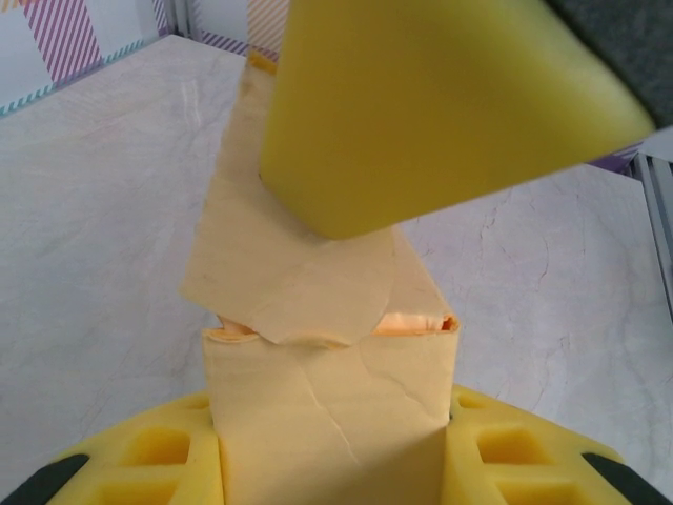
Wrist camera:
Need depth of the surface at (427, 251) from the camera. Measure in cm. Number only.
39.3
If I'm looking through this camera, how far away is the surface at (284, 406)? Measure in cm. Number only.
6.4
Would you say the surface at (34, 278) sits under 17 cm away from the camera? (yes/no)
no
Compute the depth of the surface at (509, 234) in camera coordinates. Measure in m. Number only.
0.426
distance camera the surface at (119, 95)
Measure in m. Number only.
0.511
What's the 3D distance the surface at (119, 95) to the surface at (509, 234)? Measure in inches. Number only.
19.3
